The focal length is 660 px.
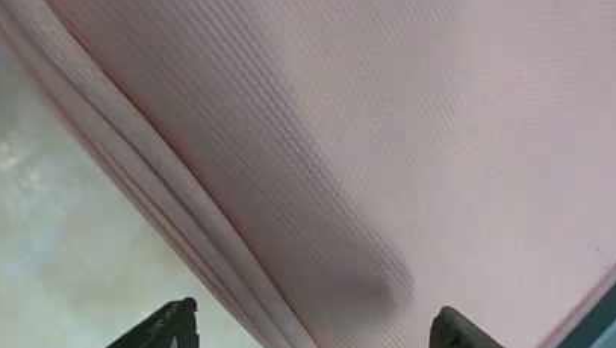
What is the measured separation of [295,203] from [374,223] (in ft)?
0.071

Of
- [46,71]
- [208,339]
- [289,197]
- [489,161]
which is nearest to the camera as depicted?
[46,71]

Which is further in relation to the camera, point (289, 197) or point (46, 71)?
point (289, 197)

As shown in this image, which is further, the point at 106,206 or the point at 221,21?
the point at 106,206

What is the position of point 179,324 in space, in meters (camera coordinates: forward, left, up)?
(0.129, 0.026, -0.030)

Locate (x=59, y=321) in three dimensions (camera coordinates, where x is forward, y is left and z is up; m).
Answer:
(0.219, 0.085, -0.050)

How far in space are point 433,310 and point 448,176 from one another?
3.8 centimetres

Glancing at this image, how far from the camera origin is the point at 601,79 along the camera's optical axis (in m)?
0.175

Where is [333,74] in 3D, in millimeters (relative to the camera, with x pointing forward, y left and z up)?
(127, -5, 19)

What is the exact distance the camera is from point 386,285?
0.155 m

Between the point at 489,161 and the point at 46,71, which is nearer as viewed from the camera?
the point at 46,71

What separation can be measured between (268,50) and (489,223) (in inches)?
3.31

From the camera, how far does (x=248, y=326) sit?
147mm

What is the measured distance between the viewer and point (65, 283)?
21.6cm

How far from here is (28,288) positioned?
0.208 metres

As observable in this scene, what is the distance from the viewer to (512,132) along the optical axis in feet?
0.534

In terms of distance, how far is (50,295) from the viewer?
21.4 centimetres

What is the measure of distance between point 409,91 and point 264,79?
36 millimetres

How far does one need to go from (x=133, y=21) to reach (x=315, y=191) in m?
0.049

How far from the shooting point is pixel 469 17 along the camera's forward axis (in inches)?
5.61

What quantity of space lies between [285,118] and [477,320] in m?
0.096

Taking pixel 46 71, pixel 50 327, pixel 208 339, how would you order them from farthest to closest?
pixel 208 339, pixel 50 327, pixel 46 71

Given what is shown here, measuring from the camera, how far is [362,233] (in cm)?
14.4
